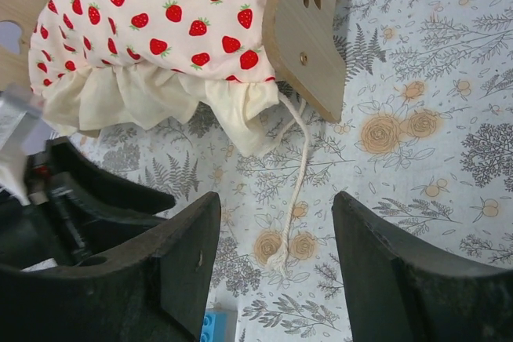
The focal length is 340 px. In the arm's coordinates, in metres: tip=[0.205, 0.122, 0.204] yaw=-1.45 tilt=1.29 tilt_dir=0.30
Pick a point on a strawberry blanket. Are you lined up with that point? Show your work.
Strawberry blanket: at (146, 44)
Where the gripper would land if it went straight down: (391, 245)
Offset right in the image ≈ -0.158 m
Offset up in the image ≈ 0.172 m
Image right, in the arm's axes = (cos(yaw), sin(yaw)) = (cos(-1.45), sin(-1.45)) = (0.121, -0.993)
Image up, in the arm's axes = (-sin(yaw), cos(yaw)) = (0.993, 0.121)
Move = offset right × image right + offset up × image up = -0.158 × (0.121, -0.993) + 0.172 × (0.993, 0.121) = (0.152, 0.178) m
Goal = tip + move = (0.205, 0.122) + (0.152, 0.178) = (0.357, 0.300) m
Length of the move = √(0.152² + 0.178²) = 0.234 m
Lined up (within 0.02 m)? 0.234 ≥ 0.02, so no
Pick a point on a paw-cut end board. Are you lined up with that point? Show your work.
Paw-cut end board: at (307, 63)
Where the gripper would land if it went straight down: (391, 245)
Offset right in the image ≈ -0.034 m
Offset up in the image ≈ 0.154 m
Image right, in the arm's axes = (cos(yaw), sin(yaw)) = (cos(-1.45), sin(-1.45)) = (0.121, -0.993)
Image up, in the arm's axes = (-sin(yaw), cos(yaw)) = (0.993, 0.121)
Move = offset right × image right + offset up × image up = -0.034 × (0.121, -0.993) + 0.154 × (0.993, 0.121) = (0.149, 0.052) m
Goal = tip + move = (0.205, 0.122) + (0.149, 0.052) = (0.354, 0.174) m
Length of the move = √(0.149² + 0.052²) = 0.158 m
Lined up (within 0.02 m)? 0.158 ≥ 0.02, so no
